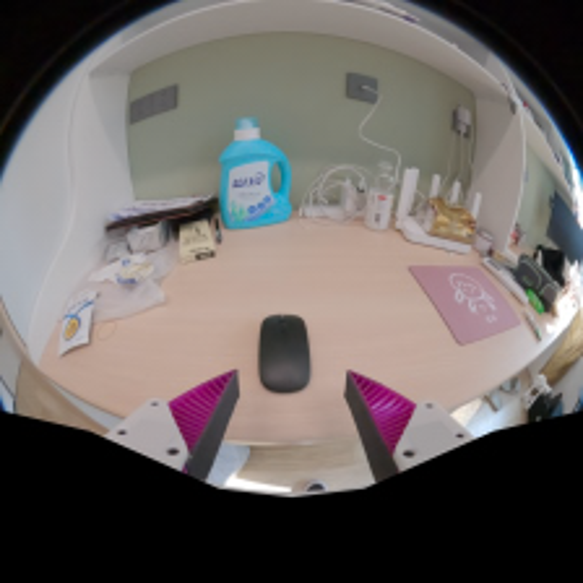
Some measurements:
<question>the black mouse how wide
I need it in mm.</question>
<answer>52mm</answer>
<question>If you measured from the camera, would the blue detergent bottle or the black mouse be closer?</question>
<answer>the black mouse</answer>
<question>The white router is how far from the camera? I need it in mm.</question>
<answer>522mm</answer>
